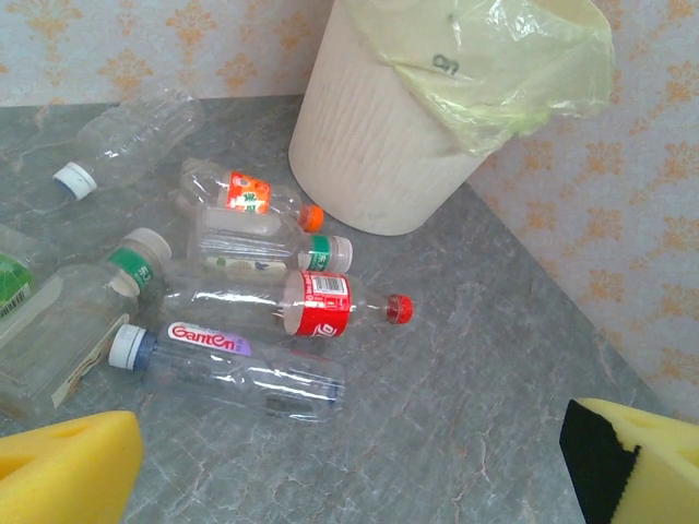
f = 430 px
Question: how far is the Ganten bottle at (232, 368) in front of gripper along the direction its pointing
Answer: Roughly 18.5 centimeters ahead of the tips.

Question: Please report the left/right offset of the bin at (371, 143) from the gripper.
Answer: Probably 2.2 centimeters right.

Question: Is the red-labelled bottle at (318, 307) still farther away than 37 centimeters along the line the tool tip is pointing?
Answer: No

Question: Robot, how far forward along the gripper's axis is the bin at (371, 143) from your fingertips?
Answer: Roughly 38.7 centimeters.

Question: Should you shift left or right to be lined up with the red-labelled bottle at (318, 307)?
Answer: left

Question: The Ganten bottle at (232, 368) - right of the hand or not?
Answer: No

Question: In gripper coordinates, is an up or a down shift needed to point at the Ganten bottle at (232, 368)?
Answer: In the tool frame, the vertical direction toward the Ganten bottle at (232, 368) is down.

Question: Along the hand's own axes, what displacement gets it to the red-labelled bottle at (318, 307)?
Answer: Go 2.8 centimeters left, 12.8 centimeters down and 25.5 centimeters forward.

